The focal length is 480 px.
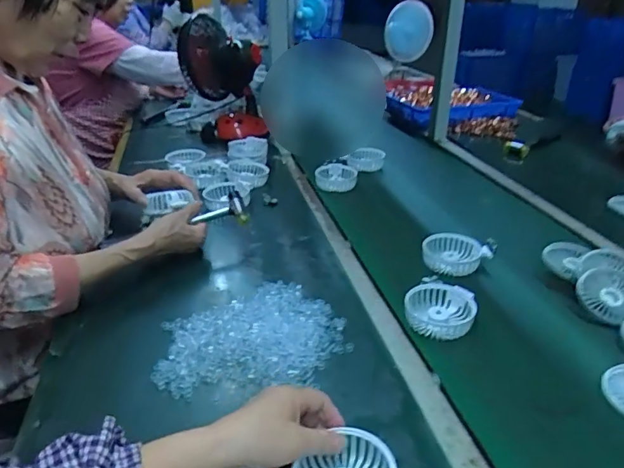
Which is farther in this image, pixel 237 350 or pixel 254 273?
pixel 254 273

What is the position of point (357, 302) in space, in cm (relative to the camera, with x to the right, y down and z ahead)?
(6.5, 9.9, 69.4)

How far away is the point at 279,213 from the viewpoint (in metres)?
0.970

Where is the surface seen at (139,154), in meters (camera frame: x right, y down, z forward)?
(-0.479, -0.220, 1.339)

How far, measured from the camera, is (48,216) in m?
0.690

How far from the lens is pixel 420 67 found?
2321 millimetres

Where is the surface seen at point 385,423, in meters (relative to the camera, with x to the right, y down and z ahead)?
(0.076, 0.197, 0.501)

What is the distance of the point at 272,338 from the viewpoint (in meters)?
0.602

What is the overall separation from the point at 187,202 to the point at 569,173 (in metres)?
1.129

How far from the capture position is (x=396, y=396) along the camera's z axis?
53.1 centimetres

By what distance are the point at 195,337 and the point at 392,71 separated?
2.033 m

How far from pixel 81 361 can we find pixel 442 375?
476 millimetres

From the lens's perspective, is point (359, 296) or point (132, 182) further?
point (132, 182)

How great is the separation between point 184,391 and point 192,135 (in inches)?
42.76

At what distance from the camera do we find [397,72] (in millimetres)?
2389

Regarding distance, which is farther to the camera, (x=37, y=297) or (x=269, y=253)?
(x=269, y=253)

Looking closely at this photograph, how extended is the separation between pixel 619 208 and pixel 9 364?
1139 mm

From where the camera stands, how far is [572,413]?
1.710ft

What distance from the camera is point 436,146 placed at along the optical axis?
4.626 ft

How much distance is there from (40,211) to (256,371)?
386mm

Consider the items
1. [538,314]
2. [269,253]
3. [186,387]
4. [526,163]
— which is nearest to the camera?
[186,387]

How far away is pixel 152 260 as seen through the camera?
84.3 cm

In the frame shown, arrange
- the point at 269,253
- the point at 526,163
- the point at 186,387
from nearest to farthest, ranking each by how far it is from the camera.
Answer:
the point at 186,387, the point at 269,253, the point at 526,163
